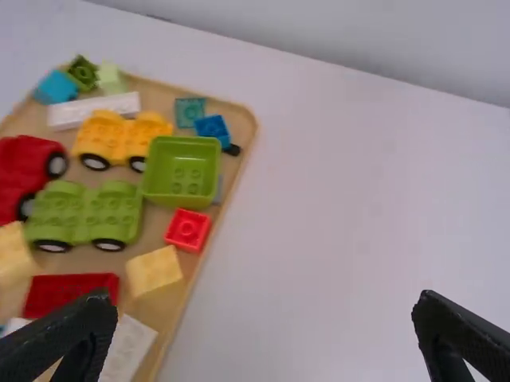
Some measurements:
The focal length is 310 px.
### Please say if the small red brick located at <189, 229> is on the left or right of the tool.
The answer is left.

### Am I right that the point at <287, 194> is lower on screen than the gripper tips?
No.

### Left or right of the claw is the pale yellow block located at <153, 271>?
Left, that's it.

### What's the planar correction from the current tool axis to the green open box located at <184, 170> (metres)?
The in-plane displacement from the gripper axis to the green open box located at <184, 170> amounts to 0.076 m to the left and 0.040 m down.

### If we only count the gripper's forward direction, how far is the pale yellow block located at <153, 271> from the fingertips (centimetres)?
About 13.1 cm, forward only.

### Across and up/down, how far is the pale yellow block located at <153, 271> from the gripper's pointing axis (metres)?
It's 0.090 m to the left and 0.097 m down in the gripper's frame.

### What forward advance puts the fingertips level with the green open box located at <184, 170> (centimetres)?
21.2 cm forward.

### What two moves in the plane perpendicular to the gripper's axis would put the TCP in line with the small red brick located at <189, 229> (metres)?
Aligning the claw with the small red brick located at <189, 229> in the tool frame takes 0.066 m to the left and 0.079 m down.

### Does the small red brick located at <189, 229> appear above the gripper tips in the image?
Yes.

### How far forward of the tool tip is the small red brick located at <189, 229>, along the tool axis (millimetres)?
Estimated 167 mm.

